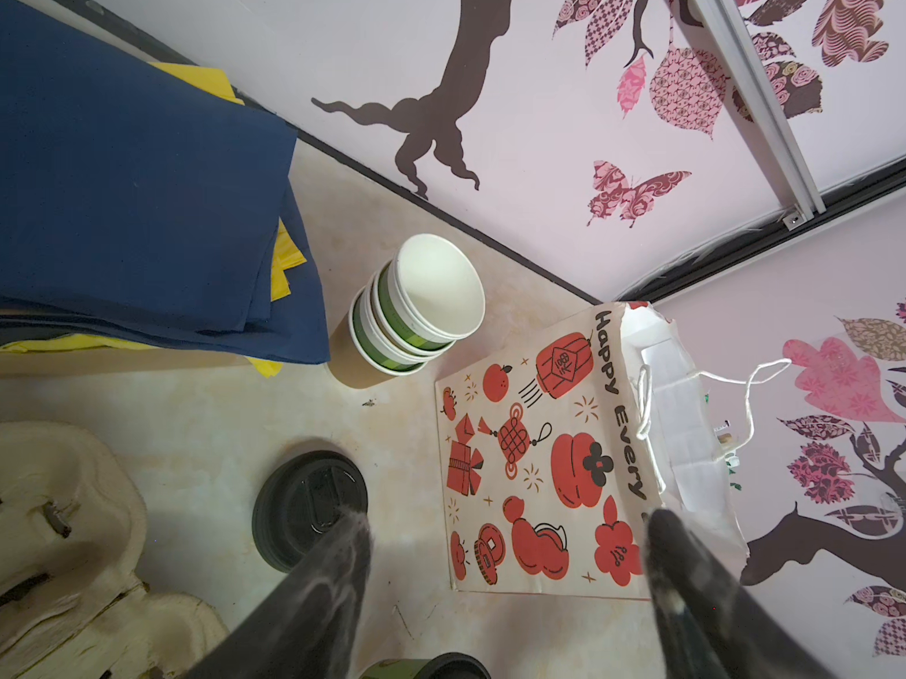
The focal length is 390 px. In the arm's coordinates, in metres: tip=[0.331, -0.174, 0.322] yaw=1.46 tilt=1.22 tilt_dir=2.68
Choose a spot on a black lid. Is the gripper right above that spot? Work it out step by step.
Black lid: pixel (315, 484)
Going straight down, the gripper lands at: (205, 587)
Offset right in the image ≈ 0.049 m
Offset up in the image ≈ 0.068 m
Image right, in the arm's axes = (cos(yaw), sin(yaw)) = (cos(1.46), sin(1.46)) = (0.111, 0.994)
Image up, in the arm's axes = (-sin(yaw), cos(yaw)) = (-0.994, 0.111)
Move = offset right × image right + offset up × image up = 0.049 × (0.111, 0.994) + 0.068 × (-0.994, 0.111) = (-0.062, 0.056) m
Goal = tip + move = (0.331, -0.174) + (-0.062, 0.056) = (0.269, -0.118) m
Length of the move = √((-0.062)² + 0.056²) = 0.084 m
Lined up (within 0.02 m)? 0.084 ≥ 0.02, so no
